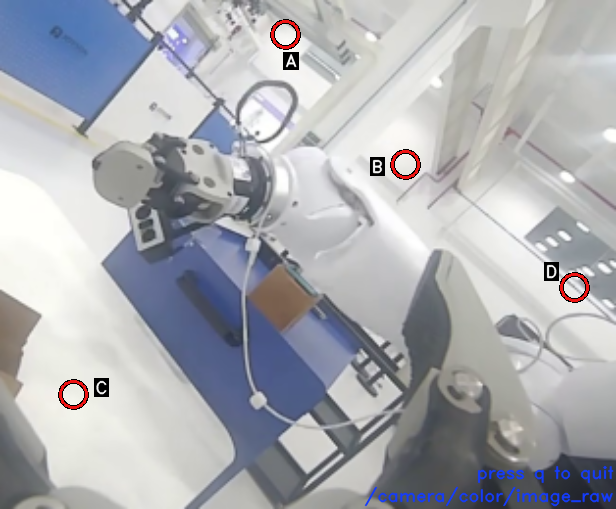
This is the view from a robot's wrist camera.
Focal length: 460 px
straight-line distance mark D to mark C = 833 centimetres
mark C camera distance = 45 centimetres
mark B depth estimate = 811 centimetres
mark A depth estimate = 667 centimetres
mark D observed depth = 764 centimetres
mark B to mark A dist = 298 centimetres
